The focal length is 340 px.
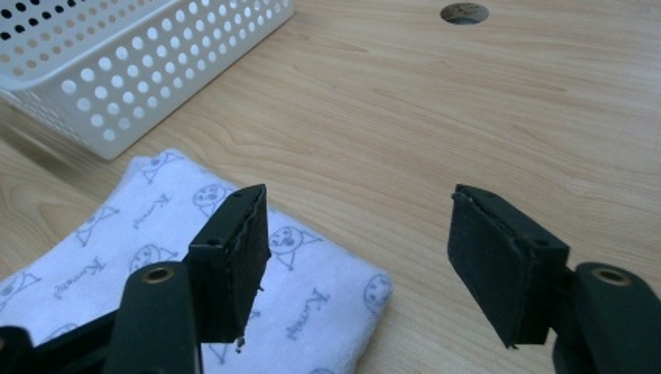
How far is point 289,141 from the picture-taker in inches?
10.64

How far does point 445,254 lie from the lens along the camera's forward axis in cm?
19.5

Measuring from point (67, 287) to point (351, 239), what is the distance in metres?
0.158

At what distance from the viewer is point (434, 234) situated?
0.669 ft

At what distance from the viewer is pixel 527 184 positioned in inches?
8.55

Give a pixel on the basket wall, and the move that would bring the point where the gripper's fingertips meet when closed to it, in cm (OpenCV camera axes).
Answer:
(141, 70), offset (-16.0, -9.9, 15.7)

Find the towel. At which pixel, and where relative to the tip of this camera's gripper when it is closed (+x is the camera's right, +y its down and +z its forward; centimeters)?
(155, 250), offset (-10.7, 2.9, 7.7)

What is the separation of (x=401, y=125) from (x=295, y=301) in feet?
0.535

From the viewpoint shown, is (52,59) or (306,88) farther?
(52,59)

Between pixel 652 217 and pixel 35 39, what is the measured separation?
0.554 m

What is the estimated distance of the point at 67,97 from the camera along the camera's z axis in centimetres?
23.3

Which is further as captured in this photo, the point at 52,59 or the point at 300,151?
the point at 52,59

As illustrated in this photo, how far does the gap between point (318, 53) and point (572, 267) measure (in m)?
0.281

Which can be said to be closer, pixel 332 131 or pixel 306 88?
pixel 332 131

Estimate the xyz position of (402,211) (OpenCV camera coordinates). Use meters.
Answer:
(0.047, 0.016, 0.217)

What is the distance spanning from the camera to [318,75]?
32.0cm

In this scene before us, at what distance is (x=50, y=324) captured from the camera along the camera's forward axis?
17.0 cm

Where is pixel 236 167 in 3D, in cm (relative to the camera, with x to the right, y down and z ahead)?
(-7.2, -1.5, 26.0)

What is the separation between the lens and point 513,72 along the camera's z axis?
0.945 feet
